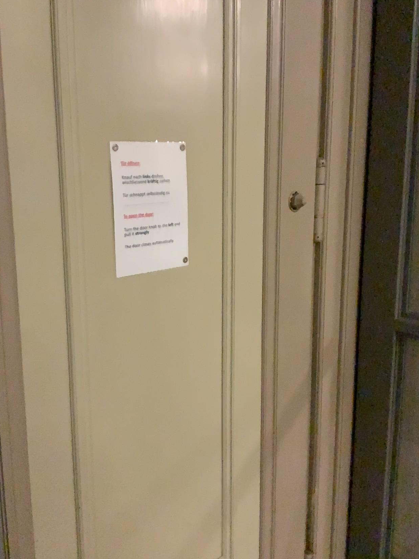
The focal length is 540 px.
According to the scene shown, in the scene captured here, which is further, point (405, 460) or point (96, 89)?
point (405, 460)

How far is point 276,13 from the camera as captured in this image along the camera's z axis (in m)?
1.36

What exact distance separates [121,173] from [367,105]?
90cm

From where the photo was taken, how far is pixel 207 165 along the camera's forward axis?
131 centimetres

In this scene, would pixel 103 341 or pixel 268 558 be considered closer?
pixel 103 341

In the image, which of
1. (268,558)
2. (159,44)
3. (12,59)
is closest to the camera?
(12,59)

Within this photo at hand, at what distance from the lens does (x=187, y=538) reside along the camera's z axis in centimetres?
147

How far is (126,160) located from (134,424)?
62 cm

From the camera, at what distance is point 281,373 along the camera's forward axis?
1.61 meters

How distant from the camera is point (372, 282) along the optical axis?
1.73 meters

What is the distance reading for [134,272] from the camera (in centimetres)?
122

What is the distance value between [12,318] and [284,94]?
0.91 meters

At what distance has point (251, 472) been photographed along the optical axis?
5.21 ft

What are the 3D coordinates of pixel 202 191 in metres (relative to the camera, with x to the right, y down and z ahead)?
(-0.02, -0.22, 1.32)

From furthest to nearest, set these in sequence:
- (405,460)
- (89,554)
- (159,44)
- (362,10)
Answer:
(405,460), (362,10), (89,554), (159,44)

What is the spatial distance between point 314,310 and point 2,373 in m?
1.01

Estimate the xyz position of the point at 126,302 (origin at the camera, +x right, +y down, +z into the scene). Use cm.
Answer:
(-19, 5, 122)

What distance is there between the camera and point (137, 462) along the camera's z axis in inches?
51.8

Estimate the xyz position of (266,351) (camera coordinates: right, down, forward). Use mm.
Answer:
(159, 200, 1518)

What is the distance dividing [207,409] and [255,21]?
1006mm

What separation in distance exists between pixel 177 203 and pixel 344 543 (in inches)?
55.0

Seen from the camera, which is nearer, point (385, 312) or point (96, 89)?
point (96, 89)

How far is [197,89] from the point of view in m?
1.26
